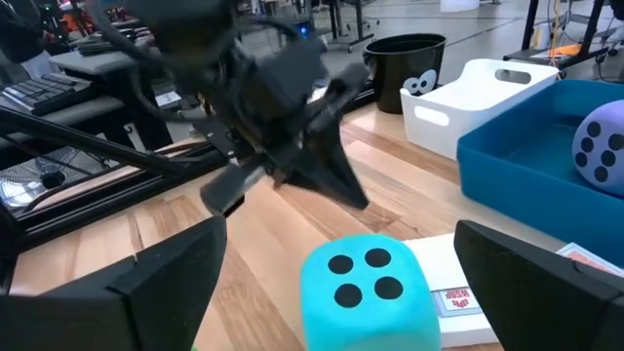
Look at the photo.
[request] Q: lateral offset of the die at 367,298 from the end effector's fingertips. Report lengths in cm. Just the number. Count right as positive.
[reply] 2.2
[request] Homework: given the wrist camera view, must the robot's hand move up or down to point directly at the die at 367,298?
[reply] down
[request] how far ahead along the gripper direction is the die at 367,298
Report lengths in cm. Just the number.
[reply] 5.6
